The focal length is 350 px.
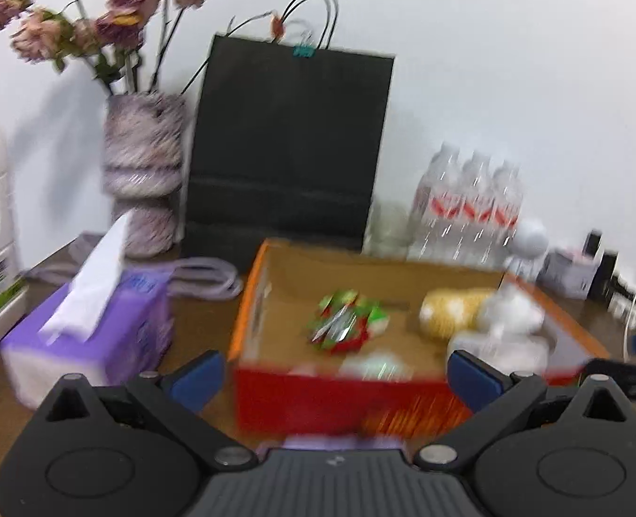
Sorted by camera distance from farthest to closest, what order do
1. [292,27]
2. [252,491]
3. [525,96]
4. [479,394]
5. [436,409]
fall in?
[525,96], [292,27], [436,409], [479,394], [252,491]

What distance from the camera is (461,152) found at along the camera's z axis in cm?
56.6

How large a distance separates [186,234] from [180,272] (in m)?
0.055

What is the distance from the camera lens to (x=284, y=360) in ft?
1.043

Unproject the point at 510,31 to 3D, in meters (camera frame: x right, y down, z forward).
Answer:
(0.349, -0.428, 0.480)

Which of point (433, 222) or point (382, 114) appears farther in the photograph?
point (433, 222)

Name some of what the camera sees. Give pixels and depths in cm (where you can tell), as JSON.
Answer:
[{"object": "purple tissue box", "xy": [89, 322], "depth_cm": 18.5}, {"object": "cardboard box", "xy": [254, 319]}]

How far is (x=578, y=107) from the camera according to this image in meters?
0.530

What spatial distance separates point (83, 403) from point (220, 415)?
191mm

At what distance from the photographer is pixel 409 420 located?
22.4 centimetres

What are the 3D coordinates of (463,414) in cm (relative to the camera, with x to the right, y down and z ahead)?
(10.7, 11.6, 22.7)

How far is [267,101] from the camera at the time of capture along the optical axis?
1.397 ft

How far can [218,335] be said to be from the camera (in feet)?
1.119

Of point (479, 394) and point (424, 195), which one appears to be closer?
point (479, 394)

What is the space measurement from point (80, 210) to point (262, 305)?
18.34 inches

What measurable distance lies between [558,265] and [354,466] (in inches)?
29.29

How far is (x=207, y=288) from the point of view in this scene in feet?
1.366

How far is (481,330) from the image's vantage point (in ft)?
1.080
